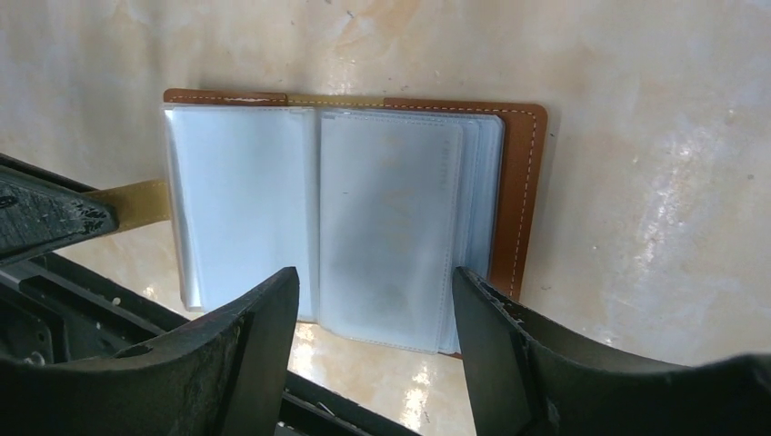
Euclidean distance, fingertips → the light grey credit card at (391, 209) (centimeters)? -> Approximately 2.6 cm.
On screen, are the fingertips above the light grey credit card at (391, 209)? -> No.
